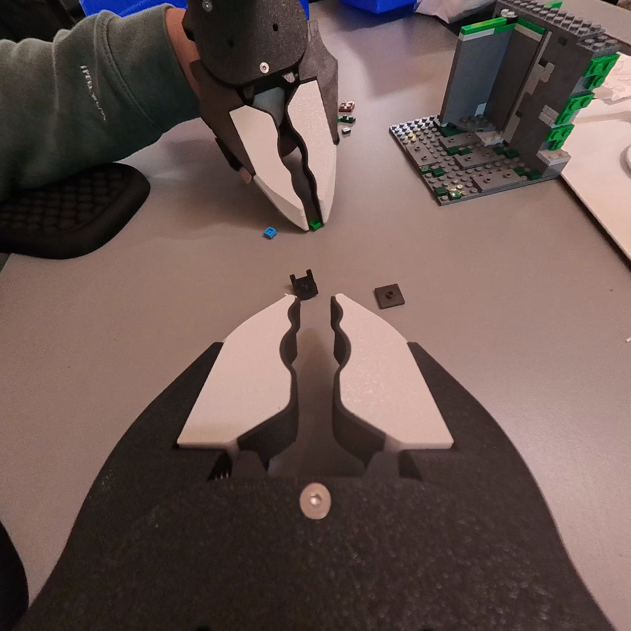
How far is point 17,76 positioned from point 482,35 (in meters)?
0.379

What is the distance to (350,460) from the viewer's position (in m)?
0.137

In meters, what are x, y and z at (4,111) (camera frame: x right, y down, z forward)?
(-0.268, -0.175, 0.228)

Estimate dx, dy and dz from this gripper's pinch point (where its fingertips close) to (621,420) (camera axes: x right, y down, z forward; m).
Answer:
(0.150, 0.060, -0.014)

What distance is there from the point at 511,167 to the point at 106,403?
35.2cm

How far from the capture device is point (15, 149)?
0.800ft

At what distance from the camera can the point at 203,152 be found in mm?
310

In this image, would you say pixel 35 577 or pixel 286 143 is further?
pixel 286 143

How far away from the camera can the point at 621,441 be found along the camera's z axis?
0.413ft

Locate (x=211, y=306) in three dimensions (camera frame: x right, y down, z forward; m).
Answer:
(-0.078, -0.007, 0.199)

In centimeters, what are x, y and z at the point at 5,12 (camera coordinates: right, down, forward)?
(-88.5, -86.5, 75.5)

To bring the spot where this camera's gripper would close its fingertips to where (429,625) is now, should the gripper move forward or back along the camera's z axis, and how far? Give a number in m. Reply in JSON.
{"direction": "back", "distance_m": 0.107}

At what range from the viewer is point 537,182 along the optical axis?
0.213 m

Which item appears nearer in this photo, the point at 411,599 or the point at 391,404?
the point at 411,599

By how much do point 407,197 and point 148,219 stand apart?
24.7cm

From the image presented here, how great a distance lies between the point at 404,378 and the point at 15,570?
0.692ft

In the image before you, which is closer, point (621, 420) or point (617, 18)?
point (621, 420)

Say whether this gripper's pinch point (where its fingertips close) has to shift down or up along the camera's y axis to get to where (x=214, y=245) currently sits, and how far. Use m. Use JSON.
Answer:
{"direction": "up", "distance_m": 0.053}

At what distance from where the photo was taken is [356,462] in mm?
136

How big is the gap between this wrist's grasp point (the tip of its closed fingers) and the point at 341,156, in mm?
200

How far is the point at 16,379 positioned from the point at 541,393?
1.107 ft

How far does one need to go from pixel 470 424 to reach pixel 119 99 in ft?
1.119

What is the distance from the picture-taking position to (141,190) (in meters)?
0.273

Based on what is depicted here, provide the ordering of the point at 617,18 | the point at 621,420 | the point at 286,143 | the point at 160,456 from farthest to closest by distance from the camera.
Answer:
the point at 617,18
the point at 286,143
the point at 621,420
the point at 160,456

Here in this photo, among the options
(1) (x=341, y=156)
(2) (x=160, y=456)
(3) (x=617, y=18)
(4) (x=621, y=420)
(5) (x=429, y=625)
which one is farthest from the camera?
(3) (x=617, y=18)

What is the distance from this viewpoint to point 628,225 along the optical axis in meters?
0.180

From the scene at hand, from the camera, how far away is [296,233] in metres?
0.224
